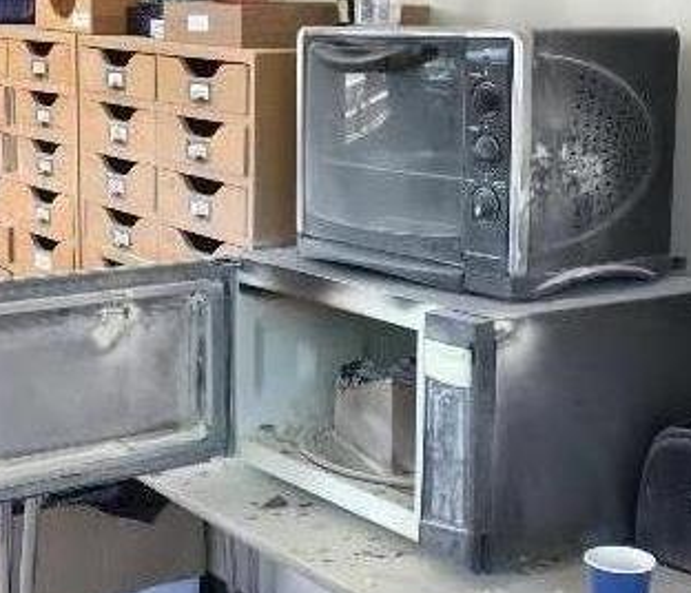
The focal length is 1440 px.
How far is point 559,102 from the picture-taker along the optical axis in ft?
5.85

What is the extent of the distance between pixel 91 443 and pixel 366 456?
40 cm

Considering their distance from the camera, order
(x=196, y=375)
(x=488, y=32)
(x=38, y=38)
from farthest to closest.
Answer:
(x=38, y=38), (x=196, y=375), (x=488, y=32)

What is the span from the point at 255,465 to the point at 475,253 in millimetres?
522

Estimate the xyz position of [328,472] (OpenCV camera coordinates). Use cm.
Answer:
(-2, 24, 202)

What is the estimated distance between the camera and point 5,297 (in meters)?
1.84

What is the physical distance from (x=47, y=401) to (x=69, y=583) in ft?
3.51

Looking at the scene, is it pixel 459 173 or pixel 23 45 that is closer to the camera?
pixel 459 173

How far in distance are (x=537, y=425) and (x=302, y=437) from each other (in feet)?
1.70

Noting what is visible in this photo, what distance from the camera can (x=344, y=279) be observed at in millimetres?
1984

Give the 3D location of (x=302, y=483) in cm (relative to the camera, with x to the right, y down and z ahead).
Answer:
(-6, 26, 204)

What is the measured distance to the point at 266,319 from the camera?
2.22 meters

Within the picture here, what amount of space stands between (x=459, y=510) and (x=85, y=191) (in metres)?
1.20

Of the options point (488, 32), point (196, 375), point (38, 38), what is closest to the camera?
point (488, 32)

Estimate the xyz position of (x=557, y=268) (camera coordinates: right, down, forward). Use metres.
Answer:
(0.26, -0.03, 1.83)

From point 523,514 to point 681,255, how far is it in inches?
19.0

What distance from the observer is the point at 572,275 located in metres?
1.84

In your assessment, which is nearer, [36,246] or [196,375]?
[196,375]

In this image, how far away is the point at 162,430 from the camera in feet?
6.84

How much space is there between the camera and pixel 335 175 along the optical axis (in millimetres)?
2062

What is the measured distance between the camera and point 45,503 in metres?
2.85

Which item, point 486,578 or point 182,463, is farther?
point 182,463

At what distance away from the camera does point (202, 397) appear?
212cm
